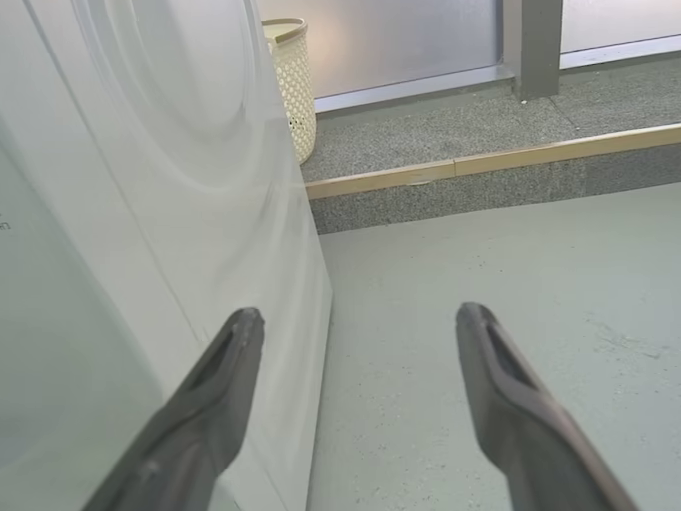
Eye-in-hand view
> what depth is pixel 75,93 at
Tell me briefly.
Estimated at 24.7 centimetres.
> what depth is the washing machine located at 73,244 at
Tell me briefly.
Estimated at 23.9 centimetres.
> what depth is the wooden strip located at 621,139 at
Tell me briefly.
Estimated at 87.1 centimetres.
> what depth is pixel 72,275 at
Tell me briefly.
Estimated at 24.6 centimetres.
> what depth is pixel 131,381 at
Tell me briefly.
Estimated at 28.9 centimetres.
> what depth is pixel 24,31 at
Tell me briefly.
Estimated at 21.8 centimetres.
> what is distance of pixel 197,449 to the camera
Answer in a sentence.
That's 7.7 centimetres.
